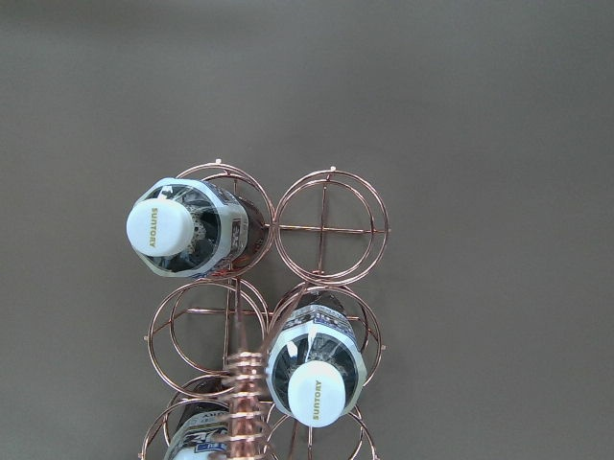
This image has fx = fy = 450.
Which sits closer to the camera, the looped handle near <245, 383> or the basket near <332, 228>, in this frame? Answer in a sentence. The looped handle is in front.
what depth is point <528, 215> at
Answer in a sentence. It's about 45.2 cm away.
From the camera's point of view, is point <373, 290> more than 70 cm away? no
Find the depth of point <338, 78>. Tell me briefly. 44.8 cm, roughly.
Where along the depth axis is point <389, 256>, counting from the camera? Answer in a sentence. Point <389, 256> sits about 45.0 cm away.
